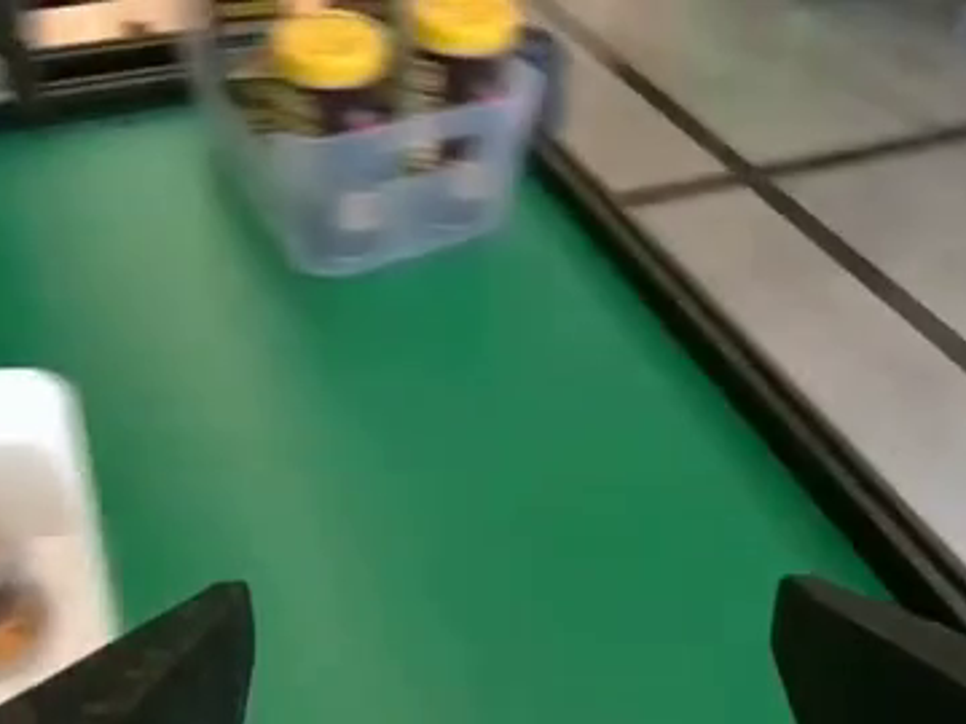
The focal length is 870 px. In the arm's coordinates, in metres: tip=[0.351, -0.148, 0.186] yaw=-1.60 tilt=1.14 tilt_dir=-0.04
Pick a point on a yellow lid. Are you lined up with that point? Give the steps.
Yellow lid: at (331, 44)
Where the gripper would land if lowered vertically: below the image
Error right in the image ≈ -0.049 m
Error up in the image ≈ 0.343 m
Image right, in the arm's axes = (cos(yaw), sin(yaw)) = (cos(-1.60), sin(-1.60)) = (-0.029, -1.000)
Image up, in the arm's axes = (-sin(yaw), cos(yaw)) = (1.000, -0.029)
Move = error right × image right + error up × image up = -0.049 × (-0.029, -1.000) + 0.343 × (1.000, -0.029) = (0.344, 0.039) m
Target = tip + move = (0.351, -0.148) + (0.344, 0.039) = (0.695, -0.109) m
Distance to move = √(0.344² + 0.039²) = 0.346 m
Lined up (within 0.02 m)? 0.346 ≥ 0.02, so no
